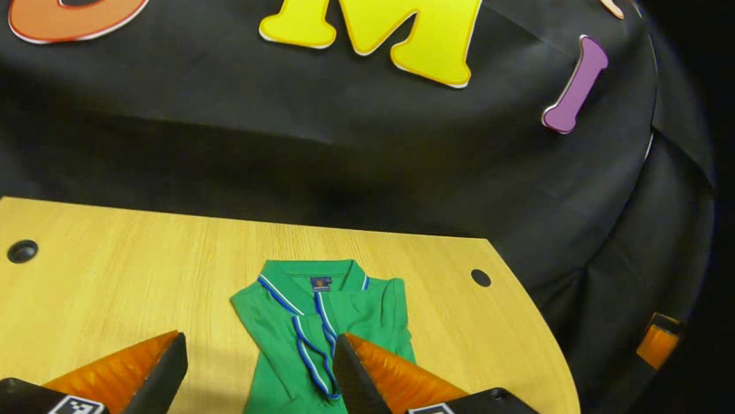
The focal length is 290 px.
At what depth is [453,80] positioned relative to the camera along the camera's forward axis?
468 mm

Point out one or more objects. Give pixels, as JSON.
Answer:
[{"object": "wooden table", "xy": [95, 294]}]

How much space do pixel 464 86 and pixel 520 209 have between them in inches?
15.38

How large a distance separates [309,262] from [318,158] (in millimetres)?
206

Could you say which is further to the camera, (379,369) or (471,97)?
(471,97)

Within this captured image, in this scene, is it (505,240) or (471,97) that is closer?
(471,97)

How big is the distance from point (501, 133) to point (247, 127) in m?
0.51

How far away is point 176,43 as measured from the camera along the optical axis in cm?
30.9

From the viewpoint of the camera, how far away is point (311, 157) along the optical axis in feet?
1.60

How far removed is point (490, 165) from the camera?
59.0 cm

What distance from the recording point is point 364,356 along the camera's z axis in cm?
11.5

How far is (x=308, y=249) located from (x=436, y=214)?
12.20 inches

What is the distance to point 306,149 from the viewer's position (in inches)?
18.72

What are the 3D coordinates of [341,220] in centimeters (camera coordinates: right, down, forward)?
(-5.3, 3.2, 58.4)

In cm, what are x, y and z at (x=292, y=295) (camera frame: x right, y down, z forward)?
(-9.6, 13.6, 35.2)

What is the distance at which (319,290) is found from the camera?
15.12 inches

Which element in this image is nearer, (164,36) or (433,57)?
(164,36)

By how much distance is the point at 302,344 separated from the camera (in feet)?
0.95
